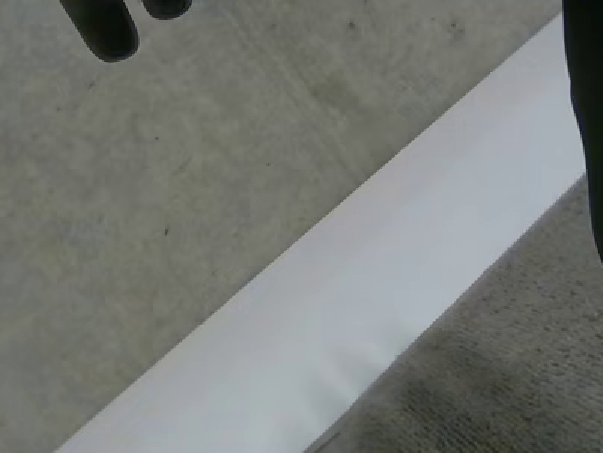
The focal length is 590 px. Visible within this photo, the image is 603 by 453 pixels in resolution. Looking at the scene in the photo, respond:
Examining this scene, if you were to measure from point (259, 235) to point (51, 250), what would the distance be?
0.683 ft

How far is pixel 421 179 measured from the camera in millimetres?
568

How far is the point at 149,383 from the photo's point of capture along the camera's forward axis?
1.989 ft

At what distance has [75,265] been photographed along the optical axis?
61.0 centimetres

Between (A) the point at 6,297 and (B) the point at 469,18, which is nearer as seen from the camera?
(A) the point at 6,297

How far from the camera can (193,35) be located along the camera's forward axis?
62.1 centimetres

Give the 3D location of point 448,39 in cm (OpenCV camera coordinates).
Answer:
(18.2, -23.1, 70.7)

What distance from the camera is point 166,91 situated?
0.618 metres

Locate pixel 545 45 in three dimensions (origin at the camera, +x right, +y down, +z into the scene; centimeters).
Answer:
(29.2, -21.7, 67.7)

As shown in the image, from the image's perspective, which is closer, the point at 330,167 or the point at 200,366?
the point at 200,366

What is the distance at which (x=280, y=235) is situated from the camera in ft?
2.187

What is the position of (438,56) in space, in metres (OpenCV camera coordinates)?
(0.168, -0.209, 0.705)

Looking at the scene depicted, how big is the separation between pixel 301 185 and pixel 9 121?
0.298 meters

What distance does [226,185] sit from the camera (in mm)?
646

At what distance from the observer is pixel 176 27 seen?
2.020ft

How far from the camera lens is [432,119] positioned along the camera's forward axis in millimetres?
709

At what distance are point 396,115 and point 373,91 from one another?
4.0 cm

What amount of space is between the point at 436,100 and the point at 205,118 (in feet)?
0.922

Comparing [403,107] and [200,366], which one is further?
[403,107]

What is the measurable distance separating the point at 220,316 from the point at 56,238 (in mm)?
180

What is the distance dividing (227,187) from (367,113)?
0.606 feet
